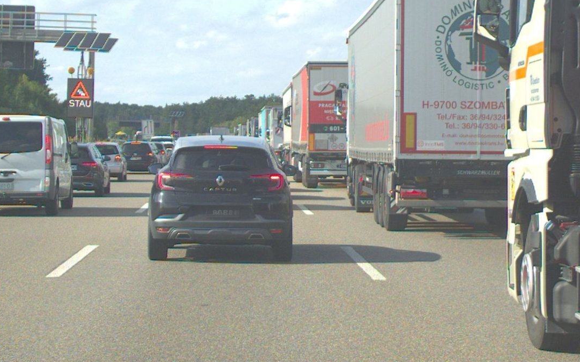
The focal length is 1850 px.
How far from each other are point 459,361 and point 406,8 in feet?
53.9

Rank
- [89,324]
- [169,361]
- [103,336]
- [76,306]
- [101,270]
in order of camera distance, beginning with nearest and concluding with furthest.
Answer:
1. [169,361]
2. [103,336]
3. [89,324]
4. [76,306]
5. [101,270]

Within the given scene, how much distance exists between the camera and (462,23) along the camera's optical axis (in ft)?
91.5

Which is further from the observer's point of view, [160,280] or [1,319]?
[160,280]

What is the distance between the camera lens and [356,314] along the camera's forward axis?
16.1 meters

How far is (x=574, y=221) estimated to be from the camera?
12.8 meters

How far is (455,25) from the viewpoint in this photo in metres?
27.9

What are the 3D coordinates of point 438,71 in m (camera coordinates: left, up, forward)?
(-2.24, 1.64, 27.88)

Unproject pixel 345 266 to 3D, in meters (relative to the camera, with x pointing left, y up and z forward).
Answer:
(-0.65, -1.00, 21.77)

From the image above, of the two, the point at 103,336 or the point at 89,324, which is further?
the point at 89,324

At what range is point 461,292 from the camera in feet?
61.1

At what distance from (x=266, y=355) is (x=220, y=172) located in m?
9.48

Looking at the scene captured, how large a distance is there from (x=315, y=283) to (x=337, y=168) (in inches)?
1500

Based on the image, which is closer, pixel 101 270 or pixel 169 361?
pixel 169 361

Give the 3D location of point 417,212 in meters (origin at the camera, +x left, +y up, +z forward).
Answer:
(-2.09, -0.52, 30.33)

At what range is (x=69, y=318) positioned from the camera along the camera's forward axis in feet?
51.0

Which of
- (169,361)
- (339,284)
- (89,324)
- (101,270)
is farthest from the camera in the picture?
(101,270)

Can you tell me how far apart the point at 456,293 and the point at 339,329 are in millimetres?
3619

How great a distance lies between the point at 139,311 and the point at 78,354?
3042 millimetres

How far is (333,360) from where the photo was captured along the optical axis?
42.0 ft

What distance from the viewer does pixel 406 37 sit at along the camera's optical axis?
27.9 m

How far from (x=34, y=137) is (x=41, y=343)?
2512 centimetres

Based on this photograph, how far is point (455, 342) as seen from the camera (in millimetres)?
13998
